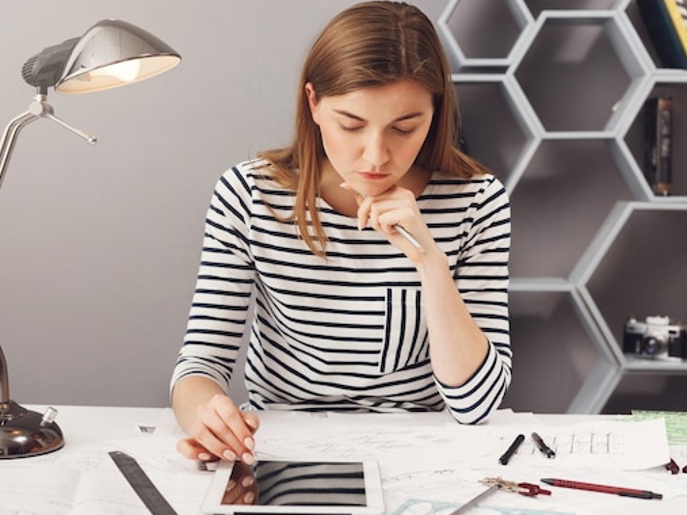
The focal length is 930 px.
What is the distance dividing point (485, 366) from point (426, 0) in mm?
1403

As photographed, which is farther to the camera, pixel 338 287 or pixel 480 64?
pixel 480 64

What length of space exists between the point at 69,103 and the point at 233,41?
0.47 metres

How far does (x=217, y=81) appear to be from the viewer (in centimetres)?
247

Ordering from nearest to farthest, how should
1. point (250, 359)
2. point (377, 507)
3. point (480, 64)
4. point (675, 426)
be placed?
point (377, 507), point (675, 426), point (250, 359), point (480, 64)

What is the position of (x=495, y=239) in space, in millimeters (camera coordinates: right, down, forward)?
(252, -30, 1536)

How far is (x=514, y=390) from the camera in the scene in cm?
264

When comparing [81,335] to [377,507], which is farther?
[81,335]

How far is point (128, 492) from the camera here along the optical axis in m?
0.99

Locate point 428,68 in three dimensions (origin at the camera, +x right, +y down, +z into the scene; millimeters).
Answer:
(126, -280, 1367)

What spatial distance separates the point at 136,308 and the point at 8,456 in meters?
1.42

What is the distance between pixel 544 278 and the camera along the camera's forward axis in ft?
8.31

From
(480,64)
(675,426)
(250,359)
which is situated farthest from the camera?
(480,64)

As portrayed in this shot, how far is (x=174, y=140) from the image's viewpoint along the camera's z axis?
2.47m

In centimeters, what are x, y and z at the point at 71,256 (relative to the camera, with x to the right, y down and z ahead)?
(-73, 0, 249)

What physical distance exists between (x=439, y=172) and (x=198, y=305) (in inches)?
18.4

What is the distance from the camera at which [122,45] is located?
1.09m

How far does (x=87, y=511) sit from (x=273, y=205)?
0.69m

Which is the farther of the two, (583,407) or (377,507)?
(583,407)

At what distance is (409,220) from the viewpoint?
4.38 feet

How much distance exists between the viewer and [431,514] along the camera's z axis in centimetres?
96

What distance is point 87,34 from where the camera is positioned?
43.4 inches

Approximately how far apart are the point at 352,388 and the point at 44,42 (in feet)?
4.79
